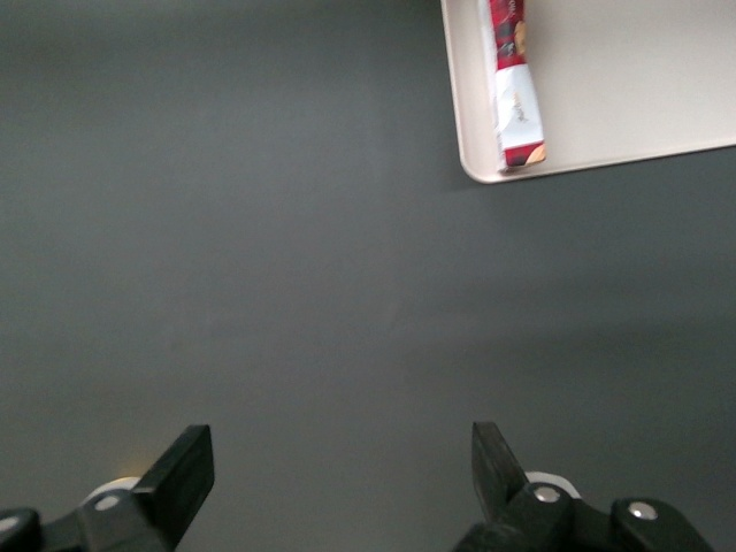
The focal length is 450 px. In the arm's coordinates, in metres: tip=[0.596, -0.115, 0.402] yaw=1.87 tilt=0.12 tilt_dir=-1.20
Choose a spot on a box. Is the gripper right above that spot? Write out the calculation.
Box: pixel (515, 92)
Spot straight below the gripper: (396, 269)
Offset right in the picture ≈ 0.129 m
Offset up in the picture ≈ 0.194 m
Picture right, in the arm's axes = (cos(yaw), sin(yaw)) = (cos(1.87), sin(1.87)) = (-0.295, 0.956)
Picture up, in the arm's axes = (-sin(yaw), cos(yaw)) = (-0.956, -0.295)
Move = offset right × picture right + offset up × picture up = 0.129 × (-0.295, 0.956) + 0.194 × (-0.956, -0.295) = (-0.224, 0.066) m
Goal = tip + move = (0.596, -0.115) + (-0.224, 0.066) = (0.372, -0.049) m
Length of the move = √((-0.224)² + 0.066²) = 0.234 m
Lined up (within 0.02 m)? 0.234 ≥ 0.02, so no
